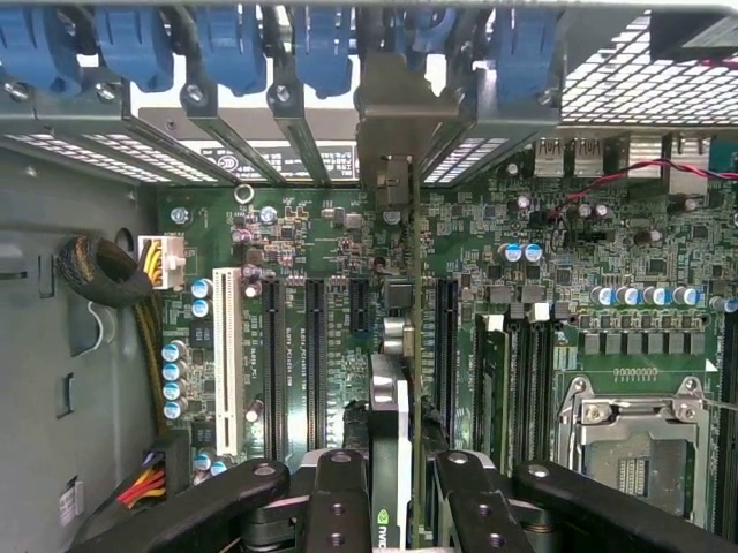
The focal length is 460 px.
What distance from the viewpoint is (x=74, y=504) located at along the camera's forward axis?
163 mm

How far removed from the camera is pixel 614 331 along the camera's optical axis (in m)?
0.220

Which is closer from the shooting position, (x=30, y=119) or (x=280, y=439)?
(x=30, y=119)

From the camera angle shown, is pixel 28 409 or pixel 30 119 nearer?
pixel 30 119

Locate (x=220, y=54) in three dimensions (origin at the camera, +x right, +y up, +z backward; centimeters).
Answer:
(-3.0, 4.6, -9.2)

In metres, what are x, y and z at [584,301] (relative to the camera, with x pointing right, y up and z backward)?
(0.105, -0.009, -0.219)

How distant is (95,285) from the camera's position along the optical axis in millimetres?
152

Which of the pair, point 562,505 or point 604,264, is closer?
point 562,505

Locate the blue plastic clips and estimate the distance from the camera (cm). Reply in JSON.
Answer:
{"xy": [230, 47], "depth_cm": 9.1}

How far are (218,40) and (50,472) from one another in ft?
0.491

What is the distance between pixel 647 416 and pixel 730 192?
11.6 centimetres

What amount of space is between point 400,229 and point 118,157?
0.120m

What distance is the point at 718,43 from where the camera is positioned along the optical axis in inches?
3.23

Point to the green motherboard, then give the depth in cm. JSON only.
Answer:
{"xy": [310, 241], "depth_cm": 21.5}

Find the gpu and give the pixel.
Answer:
(390,403)

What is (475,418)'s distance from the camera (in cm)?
22.1

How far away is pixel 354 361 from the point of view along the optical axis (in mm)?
219

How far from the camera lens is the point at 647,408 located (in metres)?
0.220

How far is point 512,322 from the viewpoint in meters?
0.205

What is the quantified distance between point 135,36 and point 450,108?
0.068 meters
